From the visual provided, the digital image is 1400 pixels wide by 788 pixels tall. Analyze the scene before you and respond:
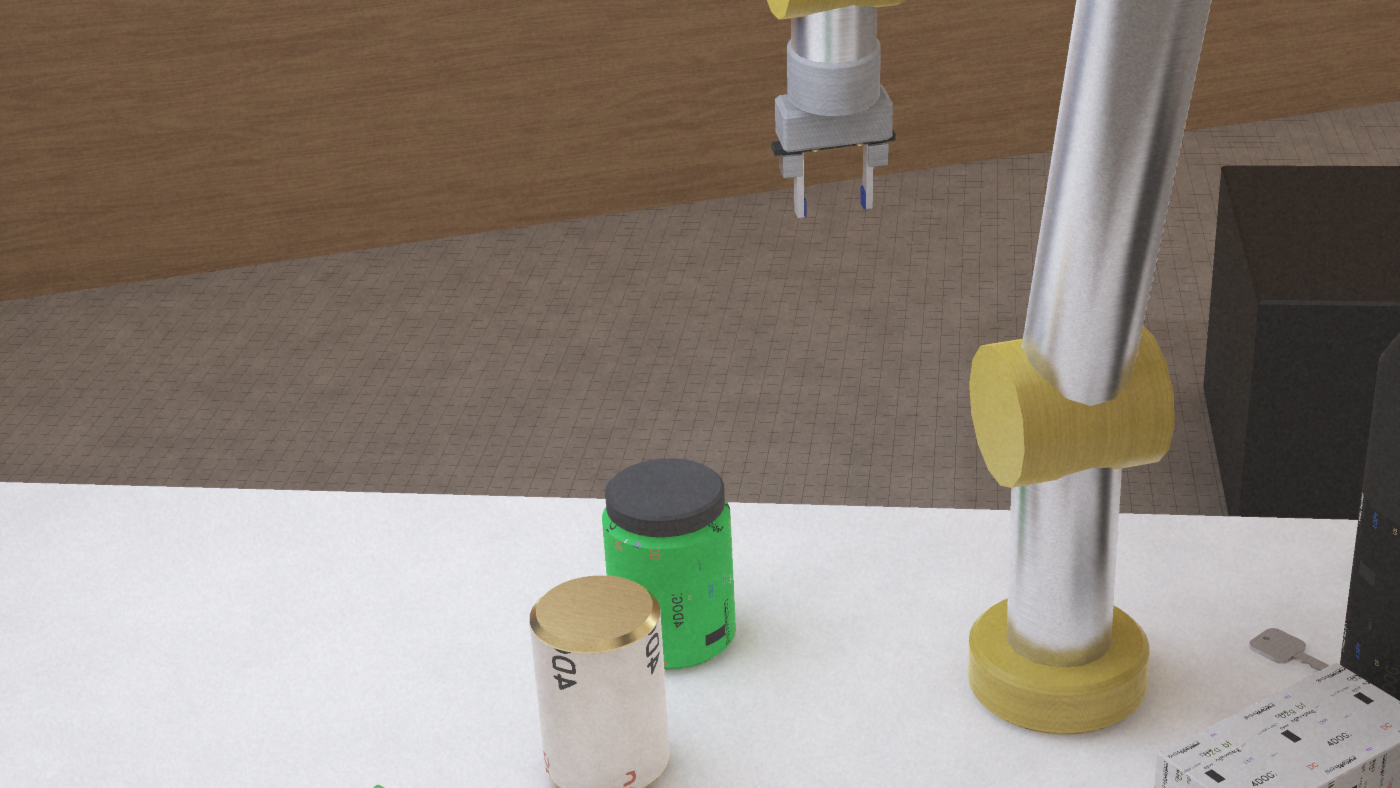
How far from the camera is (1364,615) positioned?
3.637ft

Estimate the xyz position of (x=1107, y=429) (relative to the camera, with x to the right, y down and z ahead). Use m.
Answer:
(0.224, 0.019, 1.083)

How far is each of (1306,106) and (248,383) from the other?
2051 mm

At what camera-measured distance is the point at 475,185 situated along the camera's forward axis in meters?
3.380

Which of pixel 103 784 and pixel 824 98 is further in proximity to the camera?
pixel 824 98

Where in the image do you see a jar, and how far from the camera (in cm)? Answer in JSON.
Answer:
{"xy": [675, 552], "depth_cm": 119.4}

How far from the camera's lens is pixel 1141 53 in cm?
93.1

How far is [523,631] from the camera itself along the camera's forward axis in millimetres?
1286

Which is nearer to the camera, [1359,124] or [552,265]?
[552,265]

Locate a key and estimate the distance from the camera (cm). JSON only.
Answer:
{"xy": [1283, 648], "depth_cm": 122.6}

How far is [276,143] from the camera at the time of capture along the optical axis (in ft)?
10.691

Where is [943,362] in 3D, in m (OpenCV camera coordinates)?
(0.359, -0.046, 2.909)

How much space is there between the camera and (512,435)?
2.774 metres

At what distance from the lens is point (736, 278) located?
320.4 cm

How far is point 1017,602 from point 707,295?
2015 mm

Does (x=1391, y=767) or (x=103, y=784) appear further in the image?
(x=103, y=784)

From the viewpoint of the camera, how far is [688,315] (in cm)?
309.0

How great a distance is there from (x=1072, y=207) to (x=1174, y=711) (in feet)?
1.147

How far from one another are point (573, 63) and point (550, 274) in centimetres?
36.9
